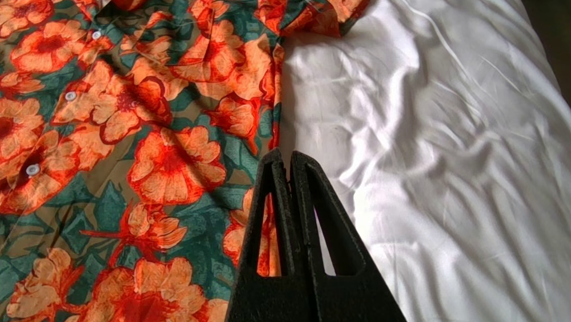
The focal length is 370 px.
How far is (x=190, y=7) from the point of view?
0.510 m

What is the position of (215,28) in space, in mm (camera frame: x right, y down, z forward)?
(-92, -171, 478)

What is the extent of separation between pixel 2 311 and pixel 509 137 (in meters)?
0.500

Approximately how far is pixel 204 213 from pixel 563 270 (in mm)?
312

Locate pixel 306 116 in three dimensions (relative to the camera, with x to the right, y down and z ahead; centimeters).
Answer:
(2.2, -4.9, 40.4)

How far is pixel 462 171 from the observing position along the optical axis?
1.200 feet

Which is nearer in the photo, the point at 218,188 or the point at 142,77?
the point at 218,188

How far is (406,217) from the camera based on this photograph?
0.335 m

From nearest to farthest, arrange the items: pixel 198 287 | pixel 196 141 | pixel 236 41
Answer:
1. pixel 198 287
2. pixel 196 141
3. pixel 236 41

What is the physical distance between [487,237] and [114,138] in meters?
0.376

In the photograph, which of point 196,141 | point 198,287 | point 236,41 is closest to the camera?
point 198,287

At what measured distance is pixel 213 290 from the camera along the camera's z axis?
297 mm

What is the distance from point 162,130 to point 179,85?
0.072 metres

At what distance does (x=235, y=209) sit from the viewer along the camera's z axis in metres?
0.337

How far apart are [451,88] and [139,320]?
397mm

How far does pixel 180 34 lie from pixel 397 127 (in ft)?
0.999

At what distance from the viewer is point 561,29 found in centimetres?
142.6

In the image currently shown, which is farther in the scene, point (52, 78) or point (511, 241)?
point (52, 78)

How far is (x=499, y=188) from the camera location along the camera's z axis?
0.359m

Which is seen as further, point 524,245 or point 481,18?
point 481,18

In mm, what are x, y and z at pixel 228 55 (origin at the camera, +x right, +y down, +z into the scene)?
(-71, -129, 454)

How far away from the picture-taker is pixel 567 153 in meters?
0.400

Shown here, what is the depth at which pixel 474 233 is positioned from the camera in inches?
12.90
